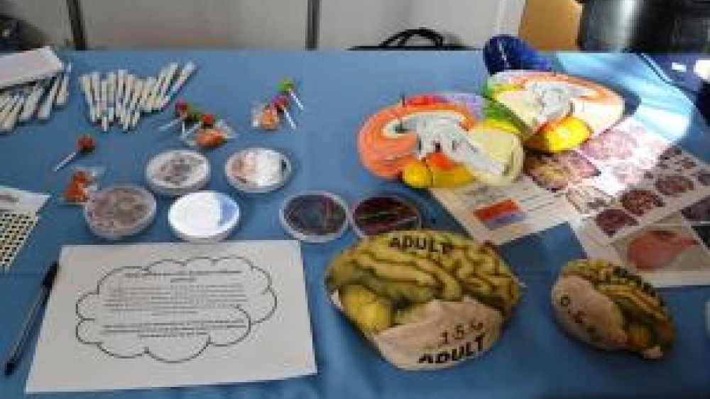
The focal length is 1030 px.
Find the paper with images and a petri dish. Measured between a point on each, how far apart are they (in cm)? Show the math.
Paper with images: pixel (174, 317), depth ≈ 113.4 cm
Petri dish: pixel (204, 216), depth ≈ 123.9 cm
Difference across the image ≈ 11.0 cm
Depth difference = 123.9 - 113.4 = 10.5 cm
Total distance = √(difference across the image² + depth difference²) = √(11.0² + 10.5²) = 15.2 cm
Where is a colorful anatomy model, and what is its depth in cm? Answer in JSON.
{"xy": [443, 141], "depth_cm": 130.9}
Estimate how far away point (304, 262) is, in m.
1.21
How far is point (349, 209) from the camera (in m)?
1.28
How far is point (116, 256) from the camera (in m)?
1.20
